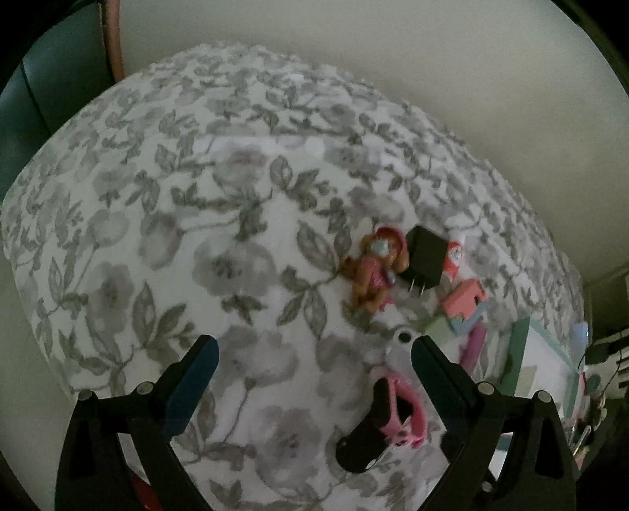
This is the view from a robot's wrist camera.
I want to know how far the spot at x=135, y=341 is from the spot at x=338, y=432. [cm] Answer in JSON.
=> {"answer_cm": 18.6}
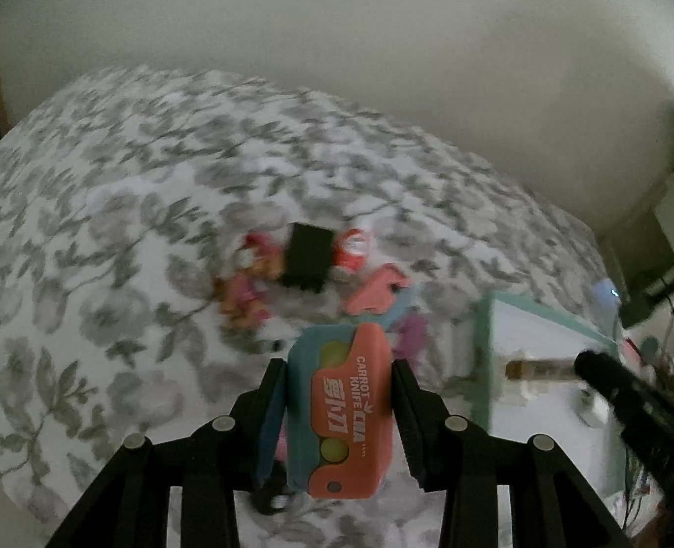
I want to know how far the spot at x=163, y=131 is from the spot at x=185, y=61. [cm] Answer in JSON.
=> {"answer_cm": 28.8}
